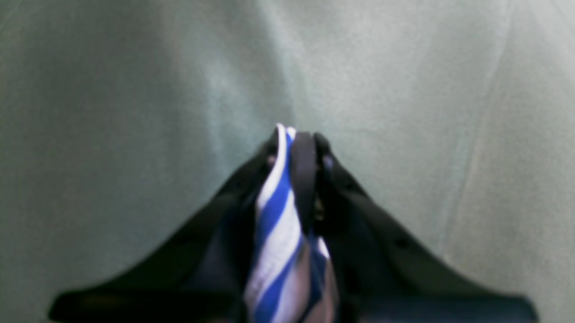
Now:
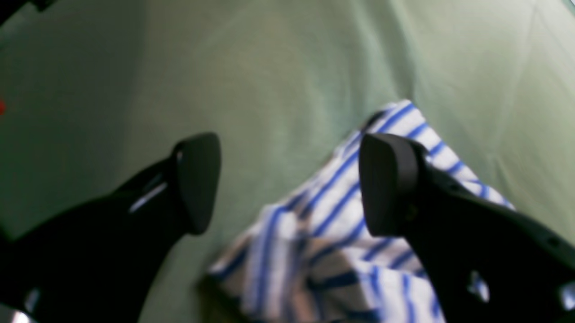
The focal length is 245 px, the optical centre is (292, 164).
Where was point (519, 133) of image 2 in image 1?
[504, 205]
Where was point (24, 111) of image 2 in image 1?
out of view
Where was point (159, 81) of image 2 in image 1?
out of view
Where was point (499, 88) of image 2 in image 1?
[474, 126]
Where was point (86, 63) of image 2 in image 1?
out of view
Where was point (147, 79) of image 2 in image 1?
out of view
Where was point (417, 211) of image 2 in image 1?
on the gripper
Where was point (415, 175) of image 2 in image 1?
on the gripper
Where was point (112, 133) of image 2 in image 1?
out of view
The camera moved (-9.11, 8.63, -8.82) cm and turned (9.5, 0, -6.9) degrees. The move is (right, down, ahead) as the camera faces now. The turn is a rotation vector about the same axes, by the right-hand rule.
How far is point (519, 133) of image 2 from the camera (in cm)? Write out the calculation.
Match in image 1: (504, 205)
Lens distortion: small
Corrected for the turn = (504, 205) rotated by (-9.5, 0, 6.9) degrees = (506, 275)
Parallax in y = 275 - 133 = 142 px
Pixels from centre = 275 - 164 = 111 px
Depth = (focal length * move down - pixels from centre * move ahead) / parallax = (245 * 8.63 - 111 * (-8.82)) / 142 = (2114.35 - (-979.02)) / 142 = 3093.37 / 142 = 21.8 cm
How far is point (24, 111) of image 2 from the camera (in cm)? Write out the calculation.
Match in image 1: out of view, so can't triangulate
Depth ≈ 14.6 cm
